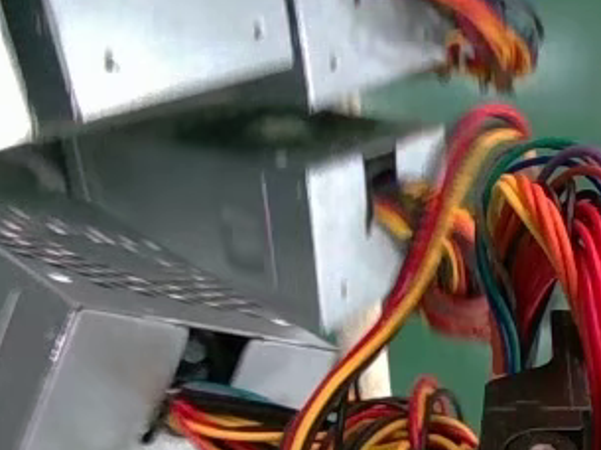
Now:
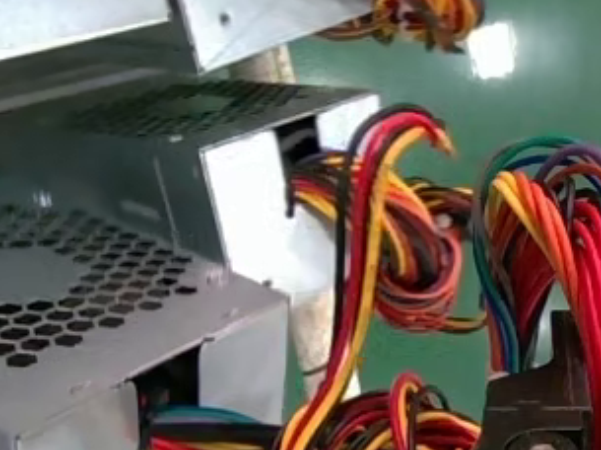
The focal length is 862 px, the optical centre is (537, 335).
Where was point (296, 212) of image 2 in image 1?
[373, 231]
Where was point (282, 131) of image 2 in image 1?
[369, 162]
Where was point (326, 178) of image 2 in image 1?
[400, 205]
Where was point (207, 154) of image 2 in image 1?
[310, 178]
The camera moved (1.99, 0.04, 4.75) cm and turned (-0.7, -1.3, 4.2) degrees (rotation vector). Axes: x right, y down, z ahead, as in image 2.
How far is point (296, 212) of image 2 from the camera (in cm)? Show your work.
Same point in image 1: (373, 231)
Lens distortion: small
Corrected for the turn = (373, 231) rotated by (0.7, 1.3, -4.2) degrees = (385, 232)
Parallax in x = 385 - 296 = 89 px
Pixels from centre = 385 - 537 = -152 px
Depth = (focal length · move right - pixels from centre · move ahead) / parallax = (862 · 1.99 - (-152) · 4.75) / 89 = (1715.38 - (-722)) / 89 = 2437.38 / 89 = 27.4 cm
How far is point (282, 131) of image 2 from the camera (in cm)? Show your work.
Same point in image 1: (369, 162)
Lens distortion: small
Corrected for the turn = (369, 162) rotated by (0.7, 1.3, -4.2) degrees = (376, 164)
Parallax in x = 376 - 282 = 94 px
Pixels from centre = 376 - 537 = -161 px
Depth = (focal length · move right - pixels from centre · move ahead) / parallax = (862 · 1.99 - (-161) · 4.75) / 94 = (1715.38 - (-764.75)) / 94 = 2480.13 / 94 = 26.4 cm
